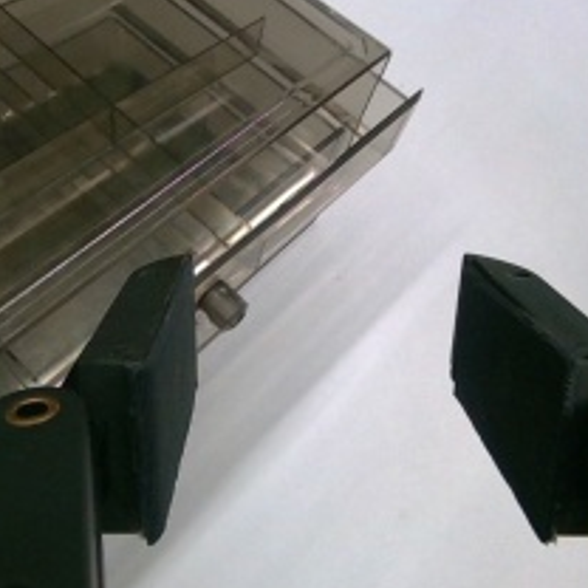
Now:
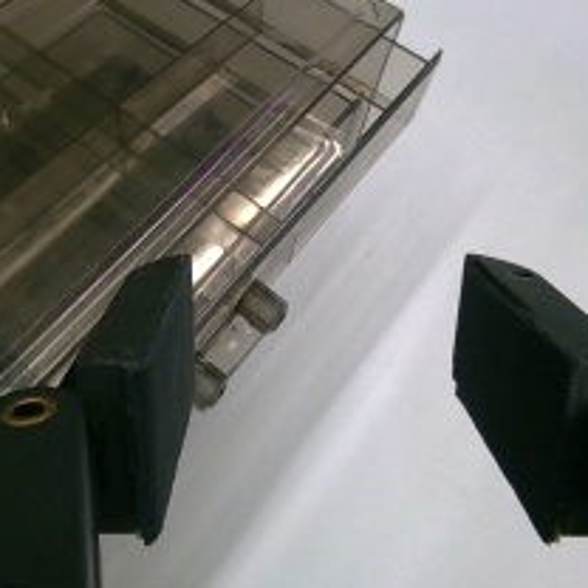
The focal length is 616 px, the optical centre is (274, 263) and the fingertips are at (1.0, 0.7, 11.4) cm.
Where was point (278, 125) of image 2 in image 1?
[259, 139]
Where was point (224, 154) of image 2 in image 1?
[205, 158]
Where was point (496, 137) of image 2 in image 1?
[472, 182]
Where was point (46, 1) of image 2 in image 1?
[61, 1]
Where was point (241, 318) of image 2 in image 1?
[202, 312]
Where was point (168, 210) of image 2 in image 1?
[143, 203]
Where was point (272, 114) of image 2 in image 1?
[255, 128]
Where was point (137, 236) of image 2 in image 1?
[111, 223]
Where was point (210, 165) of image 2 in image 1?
[190, 166]
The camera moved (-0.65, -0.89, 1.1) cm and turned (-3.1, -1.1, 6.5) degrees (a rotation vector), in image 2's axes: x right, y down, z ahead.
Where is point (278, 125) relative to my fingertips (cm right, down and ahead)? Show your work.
In image 1: (259, 139)
Lens distortion: small
With the camera's turn undone = (259, 139) rotated by (3.1, 1.1, -6.5) degrees = (255, 106)
Parallax in x = 255 - 278 = -23 px
Pixels from centre = 255 - 274 = -19 px
Depth = (focal length · move right - pixels from centre · move ahead) / parallax = (616 · (-0.65) - (-19) · 1.1) / (-23) = (-400.4 - (-20.9)) / (-23) = -379.5 / (-23) = 16.5 cm
Right of the camera = (x - centre x) · depth / focal length = (278 - 274) · 16.5 / 616 = 0.1 cm
Down from the camera = (y - centre y) · depth / focal length = (125 - 263) · 16.5 / 616 = -3.7 cm
Offset = (right, down, depth) - fingertips = (0.1, -3.7, 16.5) - (1.0, 0.7, 11.4) = (-0.9, -4.4, 5.1) cm
Would closing now pinch that exact spot? no
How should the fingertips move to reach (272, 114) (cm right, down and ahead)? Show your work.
In image 1: (255, 128)
Lens distortion: small
With the camera's turn undone = (255, 128) rotated by (3.1, 1.1, -6.5) degrees = (249, 95)
Parallax in x = 249 - 272 = -23 px
Pixels from centre = 249 - 274 = -25 px
Depth = (focal length · move right - pixels from centre · move ahead) / parallax = (616 · (-0.65) - (-25) · 1.1) / (-23) = (-400.4 - (-27.5)) / (-23) = -372.9 / (-23) = 16.2 cm
Right of the camera = (x - centre x) · depth / focal length = (272 - 274) · 16.2 / 616 = -0.1 cm
Down from the camera = (y - centre y) · depth / focal length = (114 - 263) · 16.2 / 616 = -3.9 cm
Offset = (right, down, depth) - fingertips = (-0.1, -3.9, 16.2) - (1.0, 0.7, 11.4) = (-1.1, -4.6, 4.8) cm
Would closing now pinch that exact spot? no
